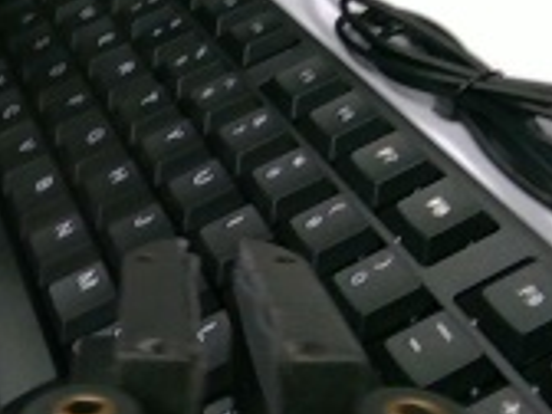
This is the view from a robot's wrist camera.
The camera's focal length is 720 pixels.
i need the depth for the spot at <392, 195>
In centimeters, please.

About 17.5 centimeters from the camera.

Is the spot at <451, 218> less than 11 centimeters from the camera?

no

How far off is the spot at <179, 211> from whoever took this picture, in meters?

It's roughly 0.178 meters from the lens.

